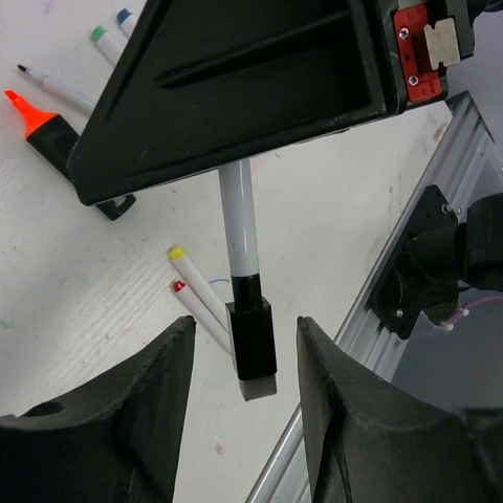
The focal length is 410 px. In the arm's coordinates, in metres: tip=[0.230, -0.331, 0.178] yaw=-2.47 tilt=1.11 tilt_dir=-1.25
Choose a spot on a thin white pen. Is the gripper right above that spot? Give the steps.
Thin white pen: at (56, 88)
Going straight down, the gripper lands at: (122, 320)
Offset right in the picture ≈ -0.056 m
Offset up in the picture ≈ 0.152 m
Picture right, in the arm's axes = (cos(yaw), sin(yaw)) = (cos(-2.47), sin(-2.47)) = (-0.783, -0.622)
Picture up, in the arm's axes = (-sin(yaw), cos(yaw)) = (0.622, -0.783)
Move = offset right × picture right + offset up × picture up = -0.056 × (-0.783, -0.622) + 0.152 × (0.622, -0.783) = (0.138, -0.084) m
New position = tip + move = (0.230, -0.331) + (0.138, -0.084) = (0.368, -0.415) m
Length of the move = √(0.138² + (-0.084)²) = 0.162 m
Lined up (within 0.02 m)? 0.162 ≥ 0.02, so no
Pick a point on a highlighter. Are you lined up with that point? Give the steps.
Highlighter: at (49, 133)
Going straight down, the gripper lands at: (122, 320)
Offset right in the picture ≈ -0.058 m
Offset up in the picture ≈ 0.115 m
Picture right, in the arm's axes = (cos(yaw), sin(yaw)) = (cos(-2.47), sin(-2.47)) = (-0.783, -0.622)
Picture up, in the arm's axes = (-sin(yaw), cos(yaw)) = (0.622, -0.783)
Move = offset right × picture right + offset up × picture up = -0.058 × (-0.783, -0.622) + 0.115 × (0.622, -0.783) = (0.117, -0.054) m
New position = tip + move = (0.230, -0.331) + (0.117, -0.054) = (0.347, -0.385) m
Length of the move = √(0.117² + (-0.054)²) = 0.129 m
Lined up (within 0.02 m)? 0.129 ≥ 0.02, so no
